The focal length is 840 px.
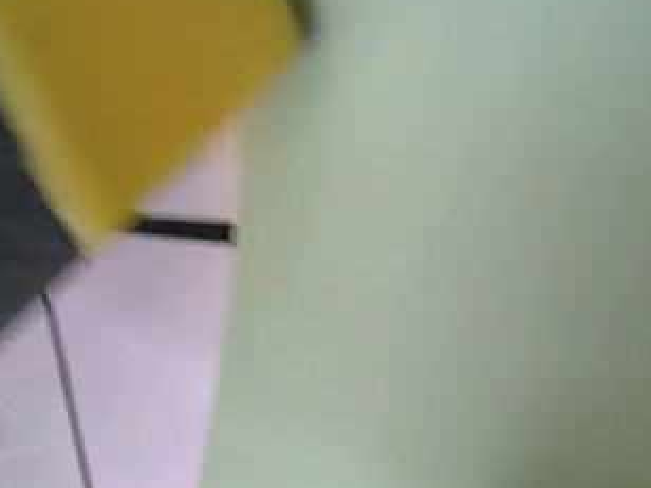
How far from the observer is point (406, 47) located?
0.10 m

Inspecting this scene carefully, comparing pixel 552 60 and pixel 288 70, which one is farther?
pixel 288 70

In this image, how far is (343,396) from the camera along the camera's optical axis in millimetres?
124

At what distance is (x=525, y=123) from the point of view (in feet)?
0.29

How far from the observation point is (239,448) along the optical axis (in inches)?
5.92

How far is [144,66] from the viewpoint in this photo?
97 mm

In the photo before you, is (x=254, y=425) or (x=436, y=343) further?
(x=254, y=425)

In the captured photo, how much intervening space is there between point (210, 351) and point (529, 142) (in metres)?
0.08

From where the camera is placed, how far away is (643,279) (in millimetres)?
81

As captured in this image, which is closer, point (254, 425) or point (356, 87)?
point (356, 87)

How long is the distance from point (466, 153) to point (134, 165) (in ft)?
0.12

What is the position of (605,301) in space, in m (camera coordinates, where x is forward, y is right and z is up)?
(0.085, 0.029, -0.006)

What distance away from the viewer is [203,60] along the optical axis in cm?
10.2

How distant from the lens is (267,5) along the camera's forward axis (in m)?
0.11

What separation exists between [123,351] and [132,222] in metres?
0.03

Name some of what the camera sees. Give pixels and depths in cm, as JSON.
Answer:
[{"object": "paper", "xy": [592, 227], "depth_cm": 8.4}]

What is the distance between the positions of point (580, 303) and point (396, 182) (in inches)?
1.17

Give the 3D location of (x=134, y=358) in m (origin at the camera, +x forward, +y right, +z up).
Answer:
(0.177, -0.039, -0.024)
